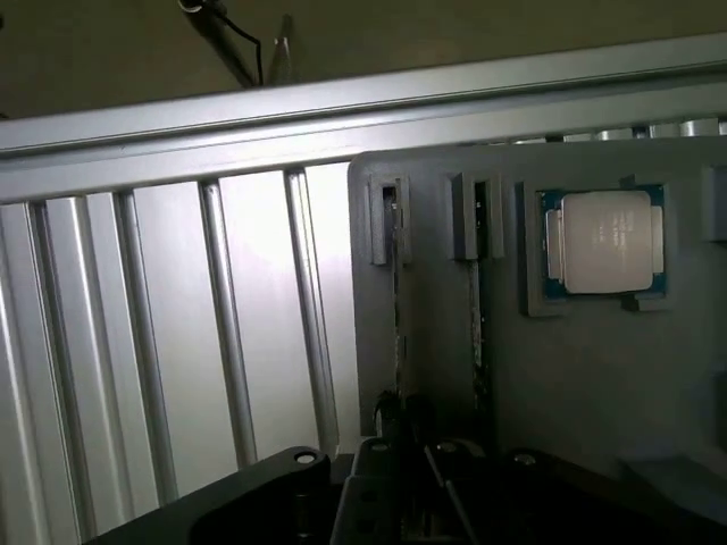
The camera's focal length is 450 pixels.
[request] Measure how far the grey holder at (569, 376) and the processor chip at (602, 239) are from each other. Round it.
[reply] 6 centimeters
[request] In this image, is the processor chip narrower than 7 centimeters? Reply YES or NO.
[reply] YES
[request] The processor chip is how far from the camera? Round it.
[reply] 18 centimeters
